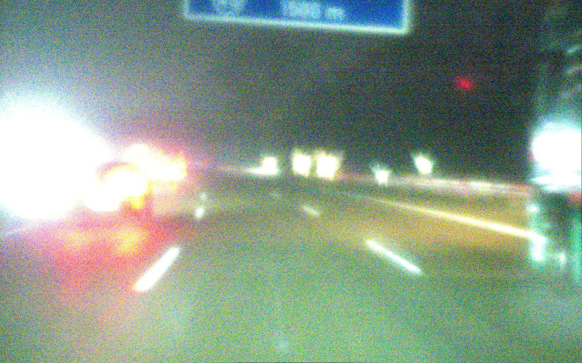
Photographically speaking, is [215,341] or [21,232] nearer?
[215,341]

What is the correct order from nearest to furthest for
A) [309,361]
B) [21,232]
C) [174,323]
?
[309,361], [174,323], [21,232]

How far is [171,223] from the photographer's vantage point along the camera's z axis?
2417 centimetres

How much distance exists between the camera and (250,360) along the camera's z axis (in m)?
8.02

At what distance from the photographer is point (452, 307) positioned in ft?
36.7

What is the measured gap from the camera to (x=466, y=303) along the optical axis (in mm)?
11531

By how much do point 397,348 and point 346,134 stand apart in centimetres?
2172

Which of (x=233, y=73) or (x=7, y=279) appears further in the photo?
(x=233, y=73)

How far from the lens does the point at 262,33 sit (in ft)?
98.0

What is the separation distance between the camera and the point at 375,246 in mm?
19387

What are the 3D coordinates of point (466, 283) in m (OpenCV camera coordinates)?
(2.27, 1.34, 13.26)

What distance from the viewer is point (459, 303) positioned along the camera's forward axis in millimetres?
11525

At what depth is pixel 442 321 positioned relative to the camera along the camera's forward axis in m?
10.1

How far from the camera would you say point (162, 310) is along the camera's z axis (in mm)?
10632

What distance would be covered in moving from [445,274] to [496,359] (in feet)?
20.4

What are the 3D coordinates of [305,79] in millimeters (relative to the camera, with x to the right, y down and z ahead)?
(466, -2848, 30145)

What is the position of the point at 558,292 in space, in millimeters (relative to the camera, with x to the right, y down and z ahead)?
(3169, 1340, 12226)

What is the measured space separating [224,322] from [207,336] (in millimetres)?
658

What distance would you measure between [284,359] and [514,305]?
156 inches

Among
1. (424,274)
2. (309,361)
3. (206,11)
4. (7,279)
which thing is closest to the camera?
(309,361)

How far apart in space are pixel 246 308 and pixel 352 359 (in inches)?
113

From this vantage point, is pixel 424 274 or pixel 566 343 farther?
pixel 424 274

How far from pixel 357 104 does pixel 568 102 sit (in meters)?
18.4
